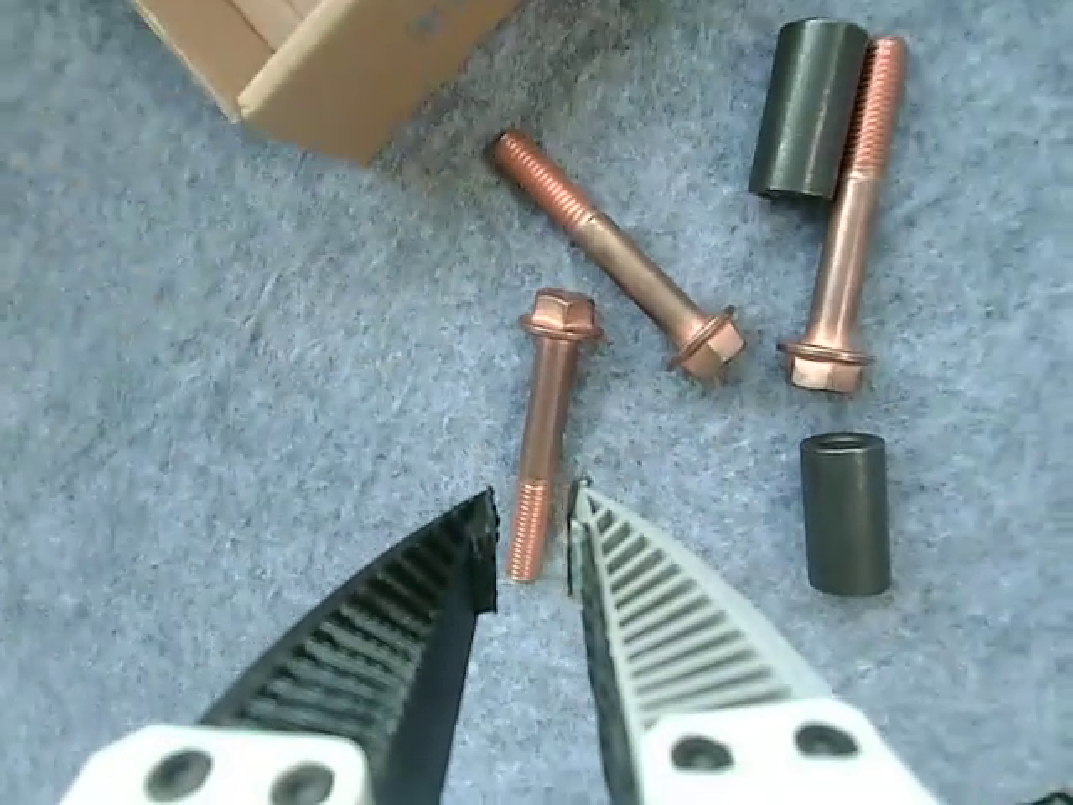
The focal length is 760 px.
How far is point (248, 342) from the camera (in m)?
0.208
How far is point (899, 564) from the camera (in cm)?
17.7
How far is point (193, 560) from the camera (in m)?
0.223
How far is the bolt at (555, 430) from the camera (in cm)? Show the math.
Real size ~ 6.5 cm
Endpoints: (548, 544), (564, 291)
Apparent size = sqrt((564 - 548)**2 + (544 - 291)**2) = 254 px
Depth = focal length * real size / apparent size = 760 * 6.5 / 254 = 19.4 cm
